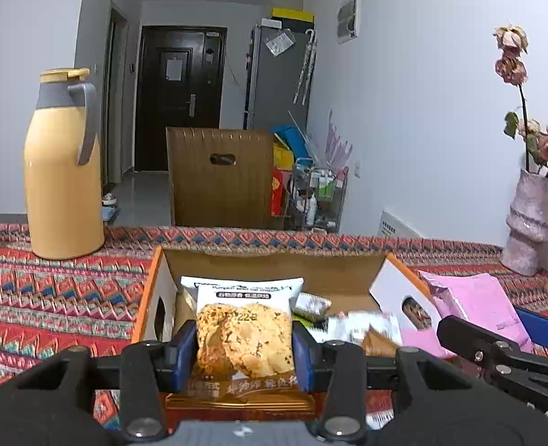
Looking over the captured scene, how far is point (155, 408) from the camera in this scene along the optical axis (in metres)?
0.062

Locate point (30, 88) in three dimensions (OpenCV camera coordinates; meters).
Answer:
(-1.898, -1.121, 2.041)

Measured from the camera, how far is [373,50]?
1.742m

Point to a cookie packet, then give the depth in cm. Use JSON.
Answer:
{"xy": [244, 332], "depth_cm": 13.8}

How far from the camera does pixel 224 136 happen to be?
1.180 m

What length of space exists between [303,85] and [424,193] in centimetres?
198.8

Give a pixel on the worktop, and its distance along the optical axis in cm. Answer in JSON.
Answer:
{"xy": [22, 286], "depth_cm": 38.7}

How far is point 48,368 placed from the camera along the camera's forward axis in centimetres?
7.2

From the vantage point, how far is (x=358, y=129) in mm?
1985

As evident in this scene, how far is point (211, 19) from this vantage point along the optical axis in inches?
159.53

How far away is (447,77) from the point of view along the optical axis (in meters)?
1.137

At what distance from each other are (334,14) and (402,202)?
1756 millimetres

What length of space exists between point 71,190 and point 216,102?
4409 millimetres

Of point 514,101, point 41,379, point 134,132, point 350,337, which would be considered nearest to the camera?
point 41,379

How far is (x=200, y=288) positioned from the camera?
0.521 ft

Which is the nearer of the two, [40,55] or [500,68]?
[500,68]

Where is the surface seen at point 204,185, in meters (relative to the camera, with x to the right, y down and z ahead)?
(-0.238, -0.129, 1.145)

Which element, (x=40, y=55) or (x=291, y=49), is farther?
(x=291, y=49)

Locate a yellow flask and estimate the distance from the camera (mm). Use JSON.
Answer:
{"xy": [63, 169], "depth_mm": 442}

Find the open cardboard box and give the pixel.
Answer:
(160, 300)

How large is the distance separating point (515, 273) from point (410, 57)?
1.161 m
